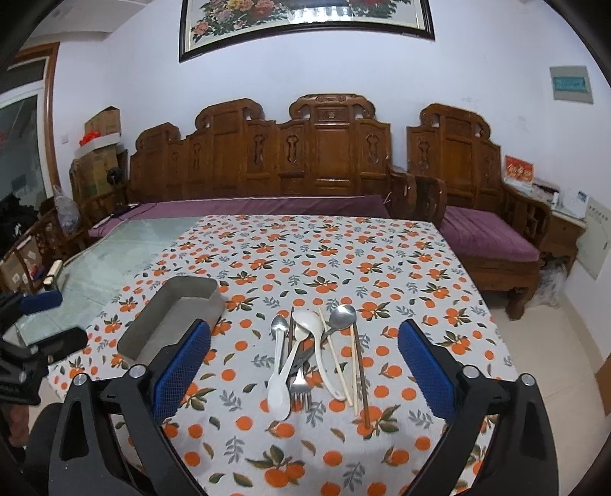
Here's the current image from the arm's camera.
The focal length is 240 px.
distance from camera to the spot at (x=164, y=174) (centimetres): 154.0
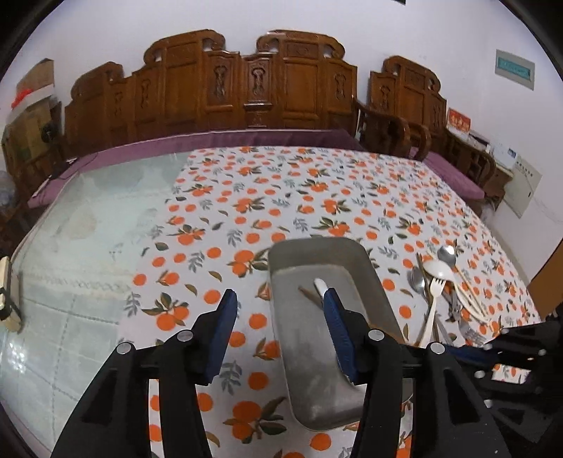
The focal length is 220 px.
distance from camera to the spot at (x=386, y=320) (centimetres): 20.7
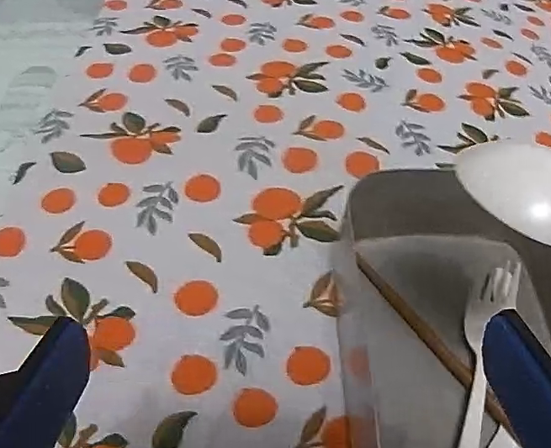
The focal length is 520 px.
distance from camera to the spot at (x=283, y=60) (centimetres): 39.6
